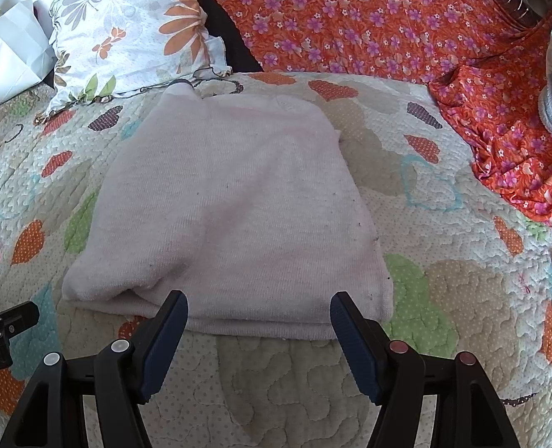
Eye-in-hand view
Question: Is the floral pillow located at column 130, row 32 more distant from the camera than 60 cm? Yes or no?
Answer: No.

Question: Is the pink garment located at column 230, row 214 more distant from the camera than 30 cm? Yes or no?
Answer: No.

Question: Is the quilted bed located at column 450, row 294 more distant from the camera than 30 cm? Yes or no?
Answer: No.

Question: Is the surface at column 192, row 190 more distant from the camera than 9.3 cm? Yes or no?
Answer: Yes.

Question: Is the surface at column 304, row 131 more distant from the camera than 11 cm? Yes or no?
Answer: Yes.

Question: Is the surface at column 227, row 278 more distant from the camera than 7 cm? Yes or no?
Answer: Yes.

